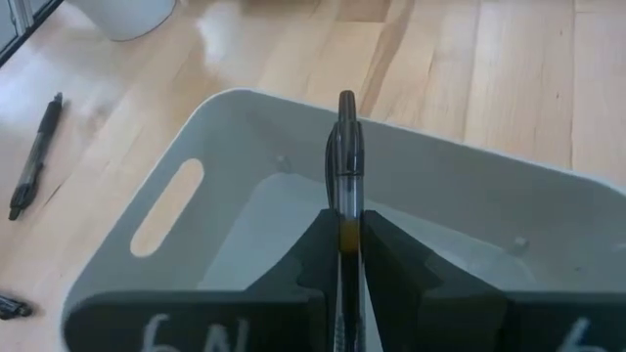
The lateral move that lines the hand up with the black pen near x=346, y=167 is 0.001 meters to the right.
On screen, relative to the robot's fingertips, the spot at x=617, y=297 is lower.
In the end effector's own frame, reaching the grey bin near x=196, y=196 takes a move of 0.082 meters to the left, 0.025 meters down and 0.082 meters forward.
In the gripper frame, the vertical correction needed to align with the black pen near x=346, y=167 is 0.022 meters up.
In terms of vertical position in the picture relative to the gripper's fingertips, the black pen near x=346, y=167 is further up.
